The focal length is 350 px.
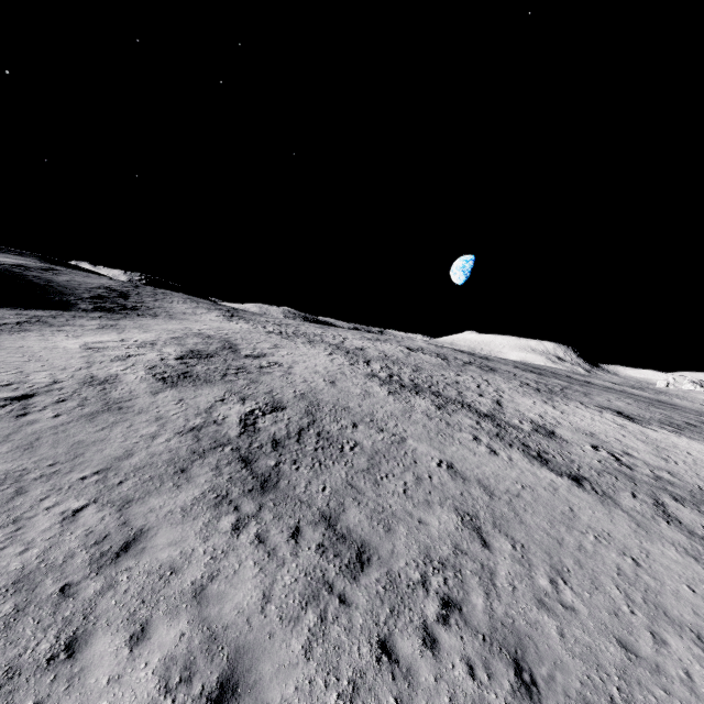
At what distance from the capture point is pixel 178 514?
32.5 ft

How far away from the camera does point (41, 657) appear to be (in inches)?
238

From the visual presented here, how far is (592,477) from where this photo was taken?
1694 cm

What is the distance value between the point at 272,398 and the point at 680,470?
2324 centimetres

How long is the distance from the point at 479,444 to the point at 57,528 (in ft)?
57.0

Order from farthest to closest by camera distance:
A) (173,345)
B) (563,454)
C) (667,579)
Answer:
1. (173,345)
2. (563,454)
3. (667,579)

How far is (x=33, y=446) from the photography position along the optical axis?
11.7 m

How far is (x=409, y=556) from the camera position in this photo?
9906 mm

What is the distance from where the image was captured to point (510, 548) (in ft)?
35.9

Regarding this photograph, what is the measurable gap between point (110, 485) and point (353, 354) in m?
32.9

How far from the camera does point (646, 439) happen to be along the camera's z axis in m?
25.0

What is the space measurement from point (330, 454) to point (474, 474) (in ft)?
20.9

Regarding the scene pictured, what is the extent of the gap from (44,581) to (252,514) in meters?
4.64

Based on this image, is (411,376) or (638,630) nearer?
(638,630)

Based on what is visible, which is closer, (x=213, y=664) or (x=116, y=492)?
(x=213, y=664)

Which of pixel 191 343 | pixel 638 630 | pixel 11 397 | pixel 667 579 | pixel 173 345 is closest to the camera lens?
pixel 638 630

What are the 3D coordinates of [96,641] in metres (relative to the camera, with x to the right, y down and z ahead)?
(-4.67, 5.29, 6.42)

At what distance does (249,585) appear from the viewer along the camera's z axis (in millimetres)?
8109

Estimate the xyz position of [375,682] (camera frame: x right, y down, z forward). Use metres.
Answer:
(0.44, 6.20, 6.60)

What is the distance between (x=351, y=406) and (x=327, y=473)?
27.5 ft

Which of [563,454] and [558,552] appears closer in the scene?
[558,552]

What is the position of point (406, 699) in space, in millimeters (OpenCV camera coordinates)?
(993, 6332, 6422)

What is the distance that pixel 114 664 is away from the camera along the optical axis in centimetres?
613
